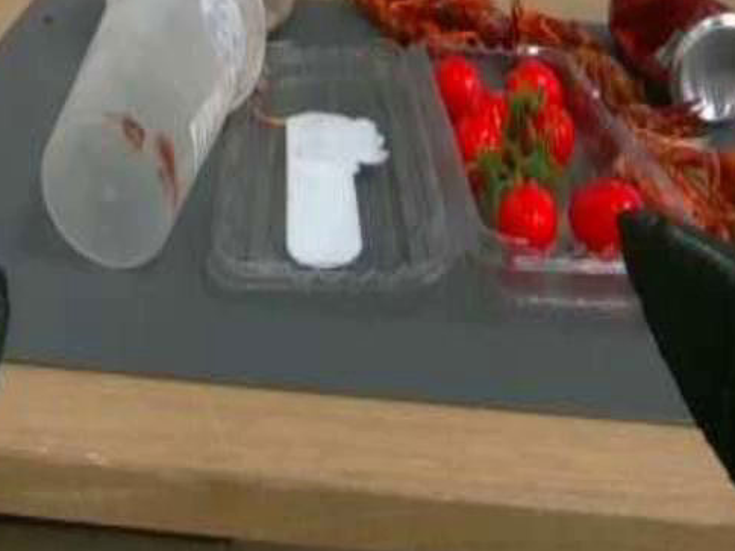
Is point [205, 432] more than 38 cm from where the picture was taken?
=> nope
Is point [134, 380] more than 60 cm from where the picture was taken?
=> nope
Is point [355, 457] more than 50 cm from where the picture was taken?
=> nope
